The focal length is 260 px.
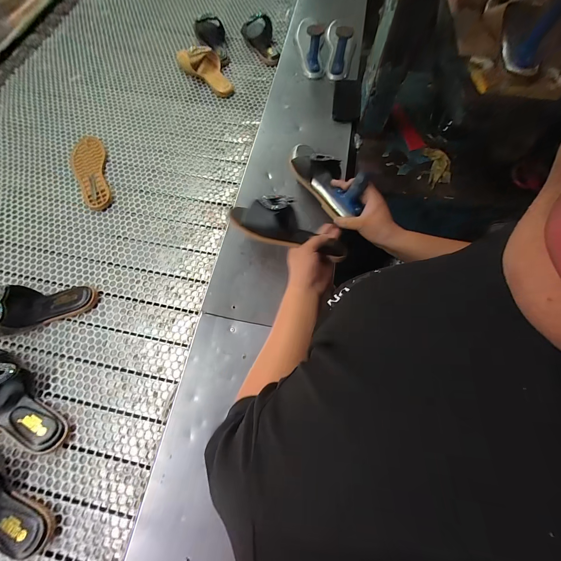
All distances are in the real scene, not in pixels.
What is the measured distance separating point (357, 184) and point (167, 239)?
41.5cm

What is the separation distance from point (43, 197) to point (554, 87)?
3.528 feet

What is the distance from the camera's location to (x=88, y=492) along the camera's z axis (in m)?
0.406

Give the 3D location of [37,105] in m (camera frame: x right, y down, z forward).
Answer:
(-0.680, -0.492, 0.718)

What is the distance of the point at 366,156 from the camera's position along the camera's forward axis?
0.682 metres

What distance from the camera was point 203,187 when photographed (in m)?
0.625

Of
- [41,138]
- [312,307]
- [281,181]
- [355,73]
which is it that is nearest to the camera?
[312,307]

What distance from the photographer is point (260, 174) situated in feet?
1.983

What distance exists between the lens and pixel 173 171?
638mm

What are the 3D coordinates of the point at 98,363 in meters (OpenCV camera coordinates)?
(-0.338, 0.154, 0.475)

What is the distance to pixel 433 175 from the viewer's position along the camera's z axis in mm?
648

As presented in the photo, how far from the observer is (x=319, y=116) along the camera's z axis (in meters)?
0.656

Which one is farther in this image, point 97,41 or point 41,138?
point 97,41

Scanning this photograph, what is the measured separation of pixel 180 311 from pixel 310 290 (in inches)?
10.86

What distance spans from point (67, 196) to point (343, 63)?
2.575 feet

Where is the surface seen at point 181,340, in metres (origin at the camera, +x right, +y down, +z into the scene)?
(-0.191, 0.115, 0.492)

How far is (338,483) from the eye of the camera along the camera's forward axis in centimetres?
21.1

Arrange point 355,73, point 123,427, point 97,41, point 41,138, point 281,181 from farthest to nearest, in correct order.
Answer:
point 355,73, point 97,41, point 41,138, point 281,181, point 123,427

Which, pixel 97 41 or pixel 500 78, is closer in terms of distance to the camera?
pixel 500 78

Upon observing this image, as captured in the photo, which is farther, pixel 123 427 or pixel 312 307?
pixel 123 427

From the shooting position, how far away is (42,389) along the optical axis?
0.458 m

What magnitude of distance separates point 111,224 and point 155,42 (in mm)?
695

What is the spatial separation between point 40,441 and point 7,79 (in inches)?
39.15
